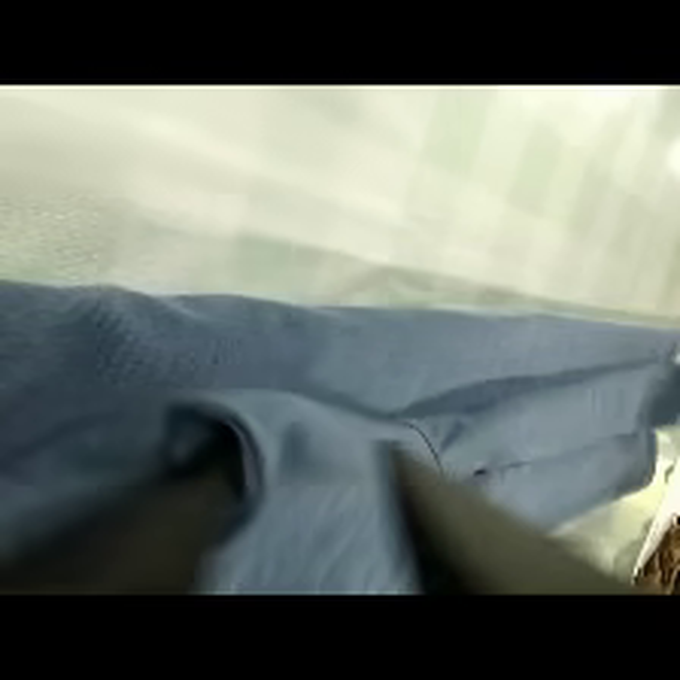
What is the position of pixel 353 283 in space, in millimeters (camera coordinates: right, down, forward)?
(13, -25, 264)

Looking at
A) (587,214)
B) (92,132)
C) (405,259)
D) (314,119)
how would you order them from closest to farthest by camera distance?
(92,132), (314,119), (405,259), (587,214)

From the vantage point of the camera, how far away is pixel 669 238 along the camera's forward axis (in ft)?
1.759

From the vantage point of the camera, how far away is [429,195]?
0.920 ft

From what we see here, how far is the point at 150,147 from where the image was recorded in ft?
0.593

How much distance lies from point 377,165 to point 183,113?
0.085 m

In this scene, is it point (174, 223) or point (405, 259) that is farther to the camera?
point (405, 259)

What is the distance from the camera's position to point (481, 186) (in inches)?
12.09

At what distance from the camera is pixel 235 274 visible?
218 millimetres

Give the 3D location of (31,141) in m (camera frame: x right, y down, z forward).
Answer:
(-0.062, -0.046, 0.158)

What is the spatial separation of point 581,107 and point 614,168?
0.076m

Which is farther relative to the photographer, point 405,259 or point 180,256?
point 405,259

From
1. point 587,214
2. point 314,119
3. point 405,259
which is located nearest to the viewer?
point 314,119

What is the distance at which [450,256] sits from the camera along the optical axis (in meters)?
0.309

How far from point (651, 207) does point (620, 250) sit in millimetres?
44

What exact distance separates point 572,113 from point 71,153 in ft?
0.851

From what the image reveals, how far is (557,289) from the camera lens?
40.7cm

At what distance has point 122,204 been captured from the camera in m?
0.181

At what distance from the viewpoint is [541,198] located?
1.167 ft

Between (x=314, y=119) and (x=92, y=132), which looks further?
(x=314, y=119)

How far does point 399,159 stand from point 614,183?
0.220 meters

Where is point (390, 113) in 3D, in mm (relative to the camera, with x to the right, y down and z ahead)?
(24, -80, 244)

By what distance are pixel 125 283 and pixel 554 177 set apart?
24.4 cm
